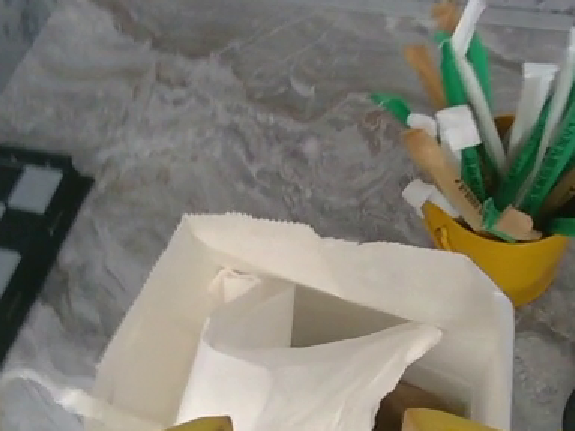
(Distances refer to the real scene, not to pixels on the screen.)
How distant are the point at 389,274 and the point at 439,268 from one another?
0.016 meters

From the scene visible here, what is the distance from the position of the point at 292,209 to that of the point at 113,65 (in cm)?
27.7

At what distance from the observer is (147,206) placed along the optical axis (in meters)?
0.540

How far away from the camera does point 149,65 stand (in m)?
0.623

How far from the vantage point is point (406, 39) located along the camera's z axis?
563mm

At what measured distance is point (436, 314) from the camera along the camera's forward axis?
19.3 cm

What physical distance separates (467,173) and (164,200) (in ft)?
0.950

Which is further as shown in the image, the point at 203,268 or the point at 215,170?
the point at 215,170

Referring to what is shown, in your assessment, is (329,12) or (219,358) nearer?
(219,358)

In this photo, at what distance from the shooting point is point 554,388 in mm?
395

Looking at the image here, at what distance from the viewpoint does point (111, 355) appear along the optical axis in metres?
0.182

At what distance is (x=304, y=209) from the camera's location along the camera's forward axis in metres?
0.503

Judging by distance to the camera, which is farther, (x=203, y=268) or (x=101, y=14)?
(x=101, y=14)

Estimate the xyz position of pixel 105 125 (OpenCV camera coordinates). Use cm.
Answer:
(-18.2, -9.0, 59.7)

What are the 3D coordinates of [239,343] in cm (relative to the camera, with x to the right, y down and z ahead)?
(-1.6, 4.3, 20.0)

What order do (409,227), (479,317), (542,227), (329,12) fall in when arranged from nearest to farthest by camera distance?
(479,317) → (542,227) → (409,227) → (329,12)

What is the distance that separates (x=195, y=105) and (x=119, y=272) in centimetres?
18.0

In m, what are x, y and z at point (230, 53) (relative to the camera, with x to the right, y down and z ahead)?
(-0.058, -0.166, 0.605)

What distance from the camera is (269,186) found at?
520 mm

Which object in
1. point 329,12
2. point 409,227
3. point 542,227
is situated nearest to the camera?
point 542,227

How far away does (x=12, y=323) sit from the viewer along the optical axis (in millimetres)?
498

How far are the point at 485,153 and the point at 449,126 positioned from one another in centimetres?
10.0

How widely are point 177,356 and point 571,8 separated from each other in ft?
1.721
